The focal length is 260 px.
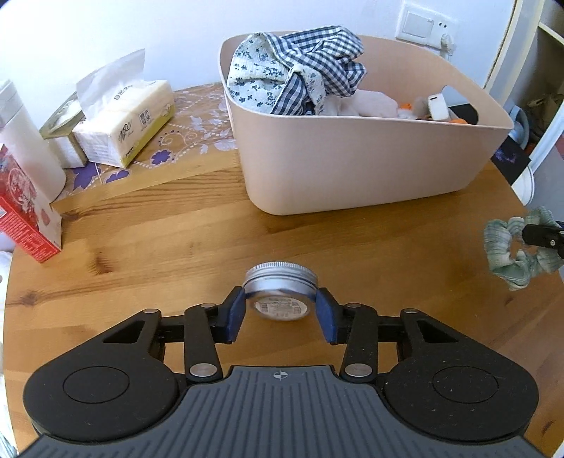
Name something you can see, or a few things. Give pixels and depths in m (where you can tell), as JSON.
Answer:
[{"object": "tissue pack", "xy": [127, 120], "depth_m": 0.245}, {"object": "wooden table", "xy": [176, 247], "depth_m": 0.227}, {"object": "red box", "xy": [25, 211]}, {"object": "white bottle", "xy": [25, 141]}, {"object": "beige plastic bin", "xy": [353, 159], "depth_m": 0.174}, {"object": "round silver tin", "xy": [281, 282], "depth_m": 0.138}]

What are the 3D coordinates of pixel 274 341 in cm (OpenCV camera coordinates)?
(-0.5, 8.3, 18.6)

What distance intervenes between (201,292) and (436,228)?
23.9 centimetres

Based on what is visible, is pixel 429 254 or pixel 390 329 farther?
pixel 429 254

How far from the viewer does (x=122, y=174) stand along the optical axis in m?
0.28

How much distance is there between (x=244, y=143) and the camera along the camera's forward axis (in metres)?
0.17

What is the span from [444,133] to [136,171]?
0.32 meters

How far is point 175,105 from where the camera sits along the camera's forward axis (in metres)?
0.35

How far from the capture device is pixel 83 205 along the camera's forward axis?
25.0 centimetres

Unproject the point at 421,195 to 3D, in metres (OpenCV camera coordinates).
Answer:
(0.147, -0.037, 0.246)

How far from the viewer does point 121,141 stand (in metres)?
0.25

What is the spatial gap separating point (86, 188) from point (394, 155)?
1.120 ft

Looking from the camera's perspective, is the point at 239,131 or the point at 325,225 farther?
the point at 325,225

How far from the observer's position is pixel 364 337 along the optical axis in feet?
0.26

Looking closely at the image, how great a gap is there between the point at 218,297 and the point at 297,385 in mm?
158

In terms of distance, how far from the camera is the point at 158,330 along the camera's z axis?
8.5 cm

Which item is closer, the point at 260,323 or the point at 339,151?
the point at 339,151

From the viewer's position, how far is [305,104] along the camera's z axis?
0.17 metres
